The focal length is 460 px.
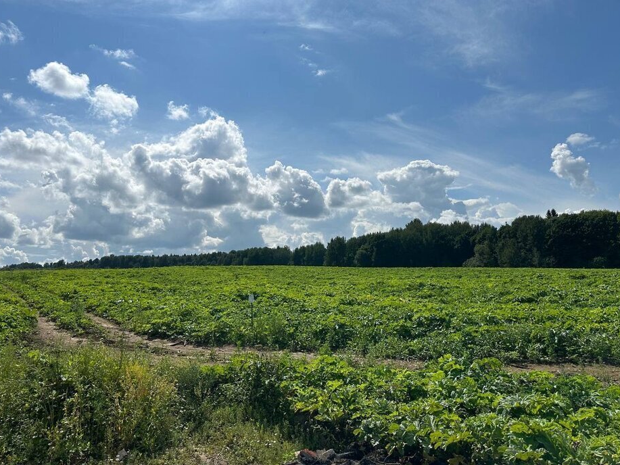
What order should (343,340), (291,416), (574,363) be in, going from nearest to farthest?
(291,416), (574,363), (343,340)

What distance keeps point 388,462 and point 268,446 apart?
67.7 inches

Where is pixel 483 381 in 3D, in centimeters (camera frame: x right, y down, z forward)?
(271, 234, 720)

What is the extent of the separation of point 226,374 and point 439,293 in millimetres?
17612

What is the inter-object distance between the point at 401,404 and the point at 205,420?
318 centimetres

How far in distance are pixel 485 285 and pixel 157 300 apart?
60.4 feet

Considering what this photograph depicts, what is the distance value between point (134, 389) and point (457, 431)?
14.8ft

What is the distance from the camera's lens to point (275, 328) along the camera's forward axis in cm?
1477

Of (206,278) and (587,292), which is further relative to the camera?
(206,278)

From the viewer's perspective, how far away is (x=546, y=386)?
699 centimetres

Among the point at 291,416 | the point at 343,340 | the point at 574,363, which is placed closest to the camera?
the point at 291,416

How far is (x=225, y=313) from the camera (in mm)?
17744

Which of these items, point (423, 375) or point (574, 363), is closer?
point (423, 375)

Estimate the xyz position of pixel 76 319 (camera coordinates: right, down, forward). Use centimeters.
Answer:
(-934, 348, 1819)

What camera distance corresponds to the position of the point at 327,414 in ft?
22.0

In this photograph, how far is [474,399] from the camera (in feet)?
20.1

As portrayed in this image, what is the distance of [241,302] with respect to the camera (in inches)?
844

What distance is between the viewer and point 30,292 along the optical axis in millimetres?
29235

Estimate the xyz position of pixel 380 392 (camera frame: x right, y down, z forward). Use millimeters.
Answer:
(1052, 2375, 6812)

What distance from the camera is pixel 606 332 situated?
13449mm

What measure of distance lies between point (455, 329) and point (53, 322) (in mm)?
15926

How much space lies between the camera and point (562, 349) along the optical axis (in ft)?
41.1

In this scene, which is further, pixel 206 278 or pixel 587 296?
pixel 206 278
